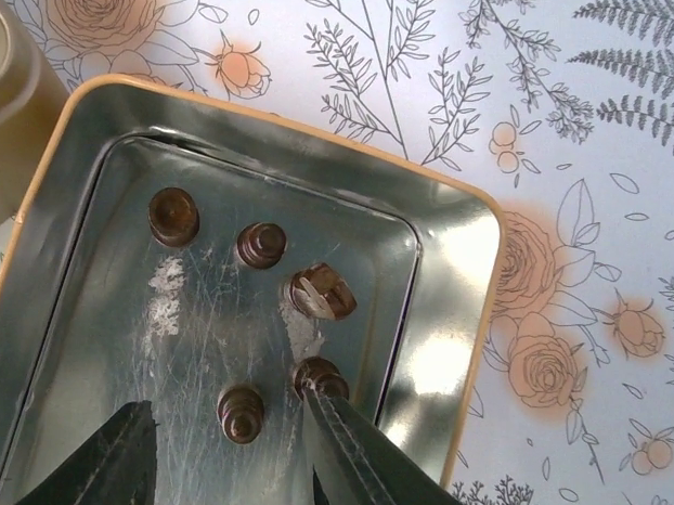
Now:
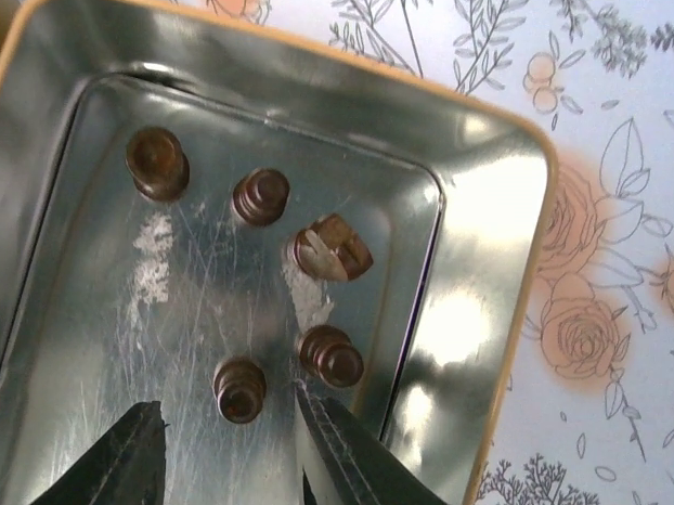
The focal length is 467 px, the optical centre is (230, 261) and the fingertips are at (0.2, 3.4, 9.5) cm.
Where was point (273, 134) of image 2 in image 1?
[272, 189]
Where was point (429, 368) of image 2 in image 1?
[407, 397]
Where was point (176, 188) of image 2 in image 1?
[188, 237]
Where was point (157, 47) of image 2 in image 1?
[175, 119]
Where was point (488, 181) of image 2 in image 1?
[455, 236]
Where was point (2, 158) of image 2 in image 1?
[45, 213]
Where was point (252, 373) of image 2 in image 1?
[252, 399]
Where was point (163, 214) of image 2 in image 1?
[175, 257]
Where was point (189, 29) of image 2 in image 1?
[204, 110]
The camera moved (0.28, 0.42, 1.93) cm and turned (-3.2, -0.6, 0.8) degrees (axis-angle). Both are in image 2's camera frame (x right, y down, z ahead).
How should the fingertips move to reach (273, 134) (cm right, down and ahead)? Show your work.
Match in image 1: (272, 189)
Lens distortion: small
Without the rotation = (272, 189) rotated by (3.2, 0.6, -0.8) degrees = (276, 161)
Disparity in y = 161 - 134 = 27 px
Pixels from centre = 161 - 261 = -100 px
Depth = (focal length * move down - pixels from centre * move ahead) / disparity = (467 * 0.42 - (-100) * 1.93) / 27 = (196.14 - (-193)) / 27 = 389.14 / 27 = 14.4 cm
Right of the camera = (x - centre x) * depth / focal length = (273 - 230) * 14.4 / 467 = 1.3 cm
Down from the camera = (y - centre y) * depth / focal length = (134 - 261) * 14.4 / 467 = -3.9 cm
Offset = (right, down, depth) - fingertips = (1.3, -3.9, 14.4) - (0.2, 3.4, 9.5) = (1.1, -7.3, 4.9) cm
Is that point where the fingertips would close? no
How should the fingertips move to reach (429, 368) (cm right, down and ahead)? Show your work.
Match in image 1: (407, 397)
Lens distortion: small
Without the rotation = (407, 397) rotated by (3.2, 0.6, -0.8) degrees = (412, 367)
Disparity in x = 412 - 429 = -17 px
Pixels from centre = 412 - 230 = 182 px
Depth = (focal length * move right - pixels from centre * move ahead) / disparity = (467 * 0.28 - 182 * 1.93) / (-17) = (130.76 - 351.26) / (-17) = -220.5 / (-17) = 13.0 cm
Right of the camera = (x - centre x) * depth / focal length = (429 - 230) * 13.0 / 467 = 5.5 cm
Down from the camera = (y - centre y) * depth / focal length = (368 - 261) * 13.0 / 467 = 3.0 cm
Offset = (right, down, depth) - fingertips = (5.5, 3.0, 13.0) - (0.2, 3.4, 9.5) = (5.3, -0.4, 3.5) cm
Is that point where the fingertips would close? no
